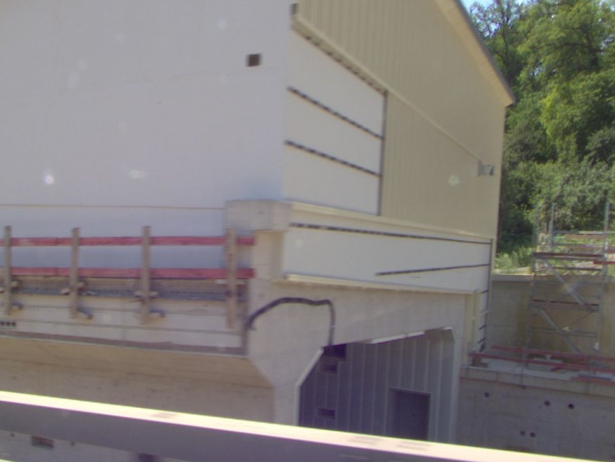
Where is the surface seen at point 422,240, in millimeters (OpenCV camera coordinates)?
(3110, 279, 19685)

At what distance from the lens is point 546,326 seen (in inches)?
1259

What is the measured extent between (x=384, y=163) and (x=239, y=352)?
6.81m

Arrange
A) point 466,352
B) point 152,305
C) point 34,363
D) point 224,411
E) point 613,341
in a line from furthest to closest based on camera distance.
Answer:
1. point 613,341
2. point 466,352
3. point 34,363
4. point 224,411
5. point 152,305

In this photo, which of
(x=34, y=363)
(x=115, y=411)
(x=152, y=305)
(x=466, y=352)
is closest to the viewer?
(x=152, y=305)

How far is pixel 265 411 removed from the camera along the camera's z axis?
11239mm

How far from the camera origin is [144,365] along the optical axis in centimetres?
1162

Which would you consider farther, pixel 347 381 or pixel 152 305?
pixel 347 381

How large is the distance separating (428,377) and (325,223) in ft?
53.3

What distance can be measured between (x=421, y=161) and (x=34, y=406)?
11406 millimetres

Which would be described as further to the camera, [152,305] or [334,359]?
[334,359]

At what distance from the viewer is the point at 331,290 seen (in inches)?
532

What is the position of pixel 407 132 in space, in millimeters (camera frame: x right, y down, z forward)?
(2331, -2258, 17234)

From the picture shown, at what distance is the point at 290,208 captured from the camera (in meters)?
10.7

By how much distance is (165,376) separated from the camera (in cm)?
1194

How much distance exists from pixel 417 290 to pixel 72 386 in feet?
32.3

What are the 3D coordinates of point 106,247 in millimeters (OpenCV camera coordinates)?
(-3654, 278, 11962)

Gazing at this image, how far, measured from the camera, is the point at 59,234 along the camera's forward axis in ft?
40.7

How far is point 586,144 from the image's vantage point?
74.7 metres

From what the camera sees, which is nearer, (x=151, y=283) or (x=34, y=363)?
(x=151, y=283)

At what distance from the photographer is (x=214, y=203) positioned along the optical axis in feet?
36.8

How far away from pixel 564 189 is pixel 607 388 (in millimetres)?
34791

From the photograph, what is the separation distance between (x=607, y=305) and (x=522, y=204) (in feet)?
131
